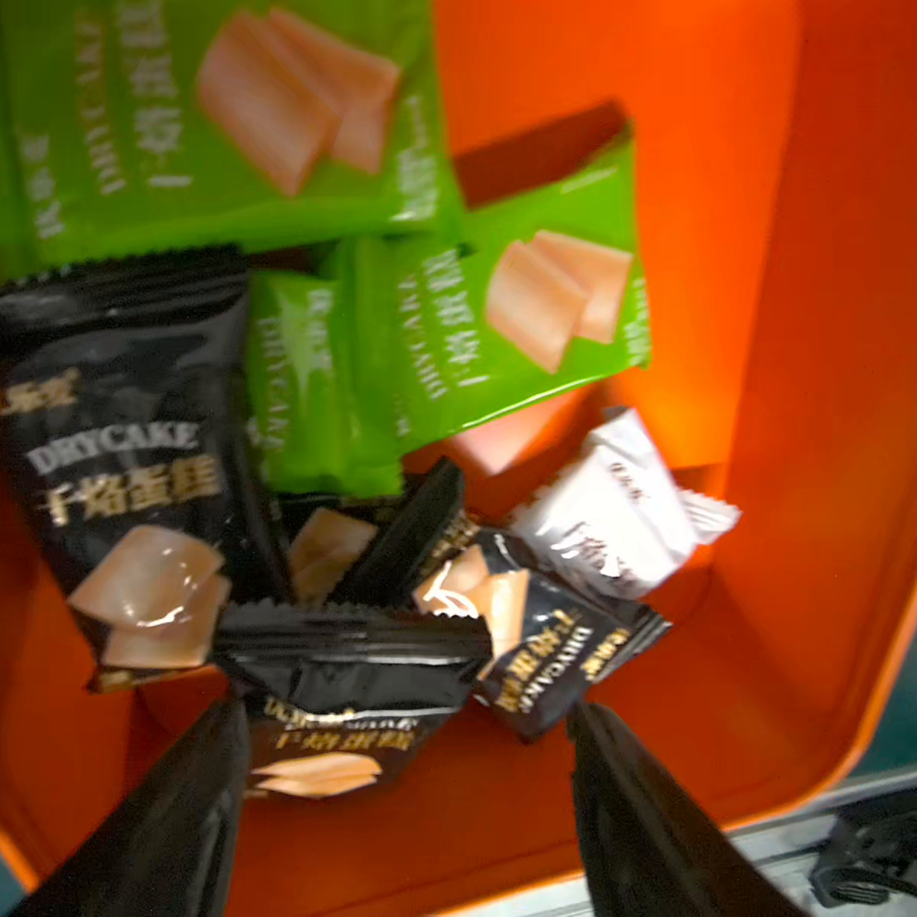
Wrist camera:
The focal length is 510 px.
- EE-frame vertical error the black packet at (92, 358) (cm): up 6.2
- Aim at the green packet at (179, 125) image vertical direction: up
- the black packet at (92, 358) approach-axis distance ahead of gripper (cm): 1.9
- the storage box at (872, 144) lateral offset from jaws (cm): right 8.8
